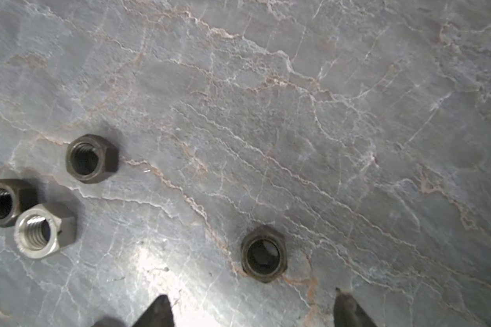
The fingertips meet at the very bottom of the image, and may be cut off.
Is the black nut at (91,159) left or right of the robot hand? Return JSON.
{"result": "left"}
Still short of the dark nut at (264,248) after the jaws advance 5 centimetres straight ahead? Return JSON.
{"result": false}
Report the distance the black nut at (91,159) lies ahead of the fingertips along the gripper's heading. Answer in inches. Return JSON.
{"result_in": 2.3}
